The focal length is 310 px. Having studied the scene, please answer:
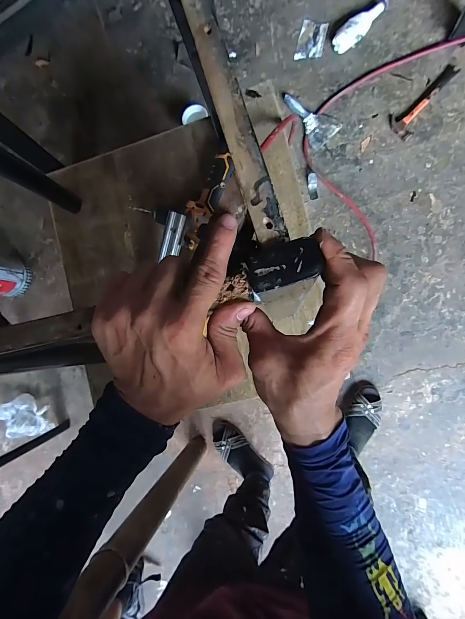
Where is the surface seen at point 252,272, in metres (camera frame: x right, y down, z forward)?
(0.014, -0.026, 0.223)

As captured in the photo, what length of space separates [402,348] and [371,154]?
0.678 m

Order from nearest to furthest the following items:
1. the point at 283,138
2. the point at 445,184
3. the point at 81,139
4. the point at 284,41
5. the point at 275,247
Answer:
the point at 275,247 < the point at 283,138 < the point at 445,184 < the point at 284,41 < the point at 81,139

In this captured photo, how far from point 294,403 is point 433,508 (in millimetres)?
1195

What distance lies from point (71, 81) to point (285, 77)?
0.912 metres

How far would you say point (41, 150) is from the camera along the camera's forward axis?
3.225 ft

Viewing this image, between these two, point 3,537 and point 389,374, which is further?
point 389,374

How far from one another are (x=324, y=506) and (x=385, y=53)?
143.8 cm

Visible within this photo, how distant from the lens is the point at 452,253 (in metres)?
1.044

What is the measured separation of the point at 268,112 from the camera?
65.7cm

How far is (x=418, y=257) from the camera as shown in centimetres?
106.0

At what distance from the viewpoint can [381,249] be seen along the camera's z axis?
1.079 meters

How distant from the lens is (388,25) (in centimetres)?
109.5

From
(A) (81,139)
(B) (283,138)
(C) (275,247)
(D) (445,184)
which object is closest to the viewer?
(C) (275,247)

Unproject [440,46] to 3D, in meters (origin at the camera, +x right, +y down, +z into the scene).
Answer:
(0.705, -0.894, 1.068)

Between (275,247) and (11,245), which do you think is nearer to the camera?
(275,247)

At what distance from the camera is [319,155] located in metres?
1.121

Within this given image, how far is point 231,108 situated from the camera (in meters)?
0.233

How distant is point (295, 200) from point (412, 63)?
0.908 metres

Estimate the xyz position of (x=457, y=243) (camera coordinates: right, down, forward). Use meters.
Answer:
(0.745, -0.220, 1.041)

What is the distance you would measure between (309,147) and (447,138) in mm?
457

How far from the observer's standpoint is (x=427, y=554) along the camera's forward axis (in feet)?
3.472

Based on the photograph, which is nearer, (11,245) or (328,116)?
(328,116)
